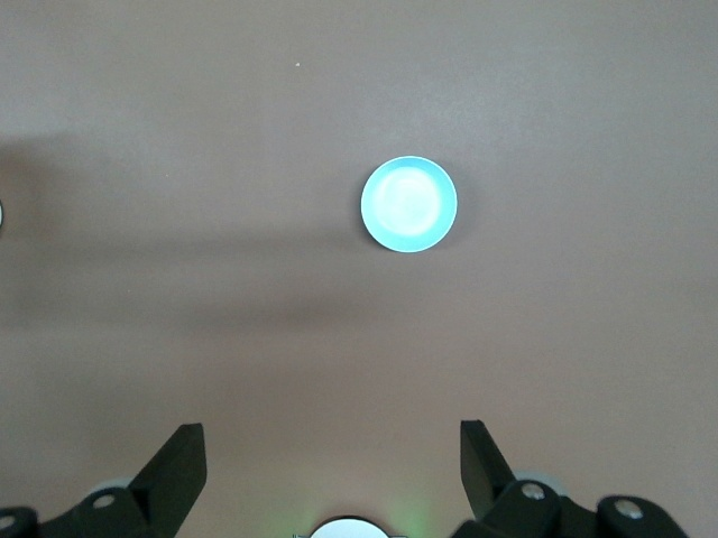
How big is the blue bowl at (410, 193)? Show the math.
Real span ≈ 12.4 cm
Edges: (361, 203), (457, 203)
Span in the image = 457 − 361 = 96 px
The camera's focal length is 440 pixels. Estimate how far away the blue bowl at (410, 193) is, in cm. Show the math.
Distance from the camera = focal length × real span ÷ span in the image = 440 × 12.4 ÷ 96 = 56.8 cm
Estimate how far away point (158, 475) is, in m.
0.116
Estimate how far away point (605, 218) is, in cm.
58.0
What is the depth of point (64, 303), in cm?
64.9
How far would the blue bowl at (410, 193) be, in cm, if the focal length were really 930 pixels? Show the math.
Distance from the camera = focal length × real span ÷ span in the image = 930 × 12.4 ÷ 96 = 120.1 cm
